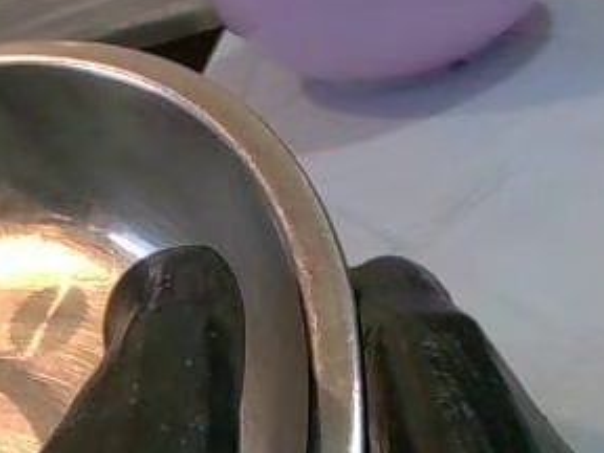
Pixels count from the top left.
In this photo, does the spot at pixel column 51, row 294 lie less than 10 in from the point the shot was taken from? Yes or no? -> yes
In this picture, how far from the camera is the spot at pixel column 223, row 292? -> approximately 3.6 in
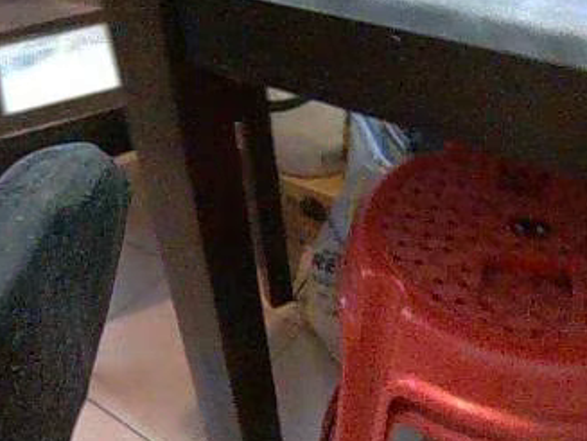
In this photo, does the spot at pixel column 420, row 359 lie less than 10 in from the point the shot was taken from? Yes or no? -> no
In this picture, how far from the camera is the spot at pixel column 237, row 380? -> approximately 29.5 in
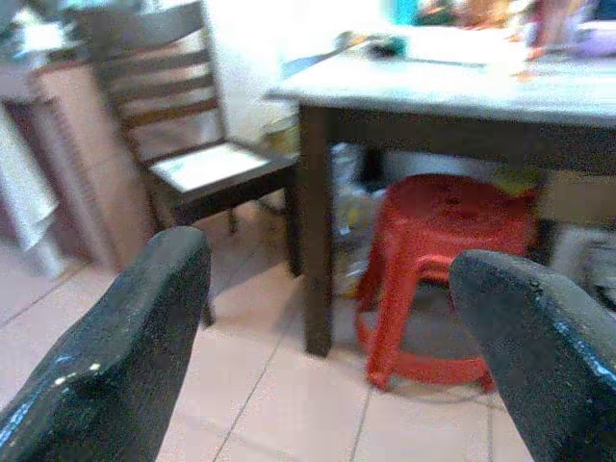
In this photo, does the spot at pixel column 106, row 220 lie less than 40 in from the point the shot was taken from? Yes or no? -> no
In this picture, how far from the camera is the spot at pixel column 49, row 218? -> approximately 48.1 in
